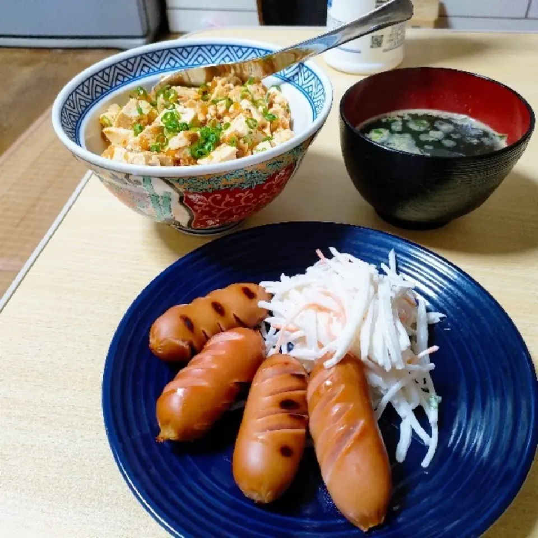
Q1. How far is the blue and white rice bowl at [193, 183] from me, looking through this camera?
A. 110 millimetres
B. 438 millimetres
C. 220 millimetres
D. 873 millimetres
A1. B

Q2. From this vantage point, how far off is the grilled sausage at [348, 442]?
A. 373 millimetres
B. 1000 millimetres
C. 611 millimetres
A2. A

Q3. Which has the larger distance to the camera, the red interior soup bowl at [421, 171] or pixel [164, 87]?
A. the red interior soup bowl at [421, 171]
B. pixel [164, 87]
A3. B

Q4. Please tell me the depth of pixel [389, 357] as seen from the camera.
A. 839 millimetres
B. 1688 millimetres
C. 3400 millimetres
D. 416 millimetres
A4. D

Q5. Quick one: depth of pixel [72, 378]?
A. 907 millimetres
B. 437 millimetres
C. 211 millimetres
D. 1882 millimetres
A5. B

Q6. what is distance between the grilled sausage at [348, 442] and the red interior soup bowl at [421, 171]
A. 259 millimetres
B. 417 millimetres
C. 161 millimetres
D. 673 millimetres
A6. C

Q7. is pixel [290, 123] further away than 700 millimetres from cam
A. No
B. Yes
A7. A

